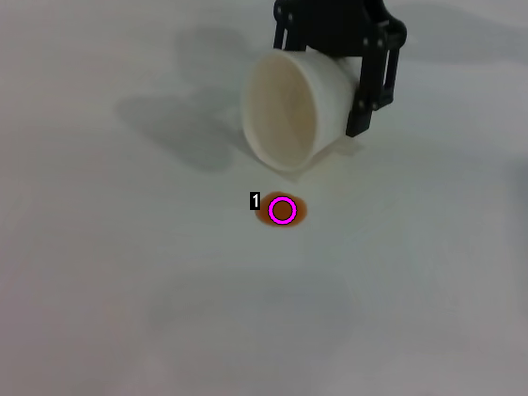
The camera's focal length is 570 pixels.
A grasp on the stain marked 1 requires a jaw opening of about 3 cm.
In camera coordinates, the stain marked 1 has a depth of 35 cm.
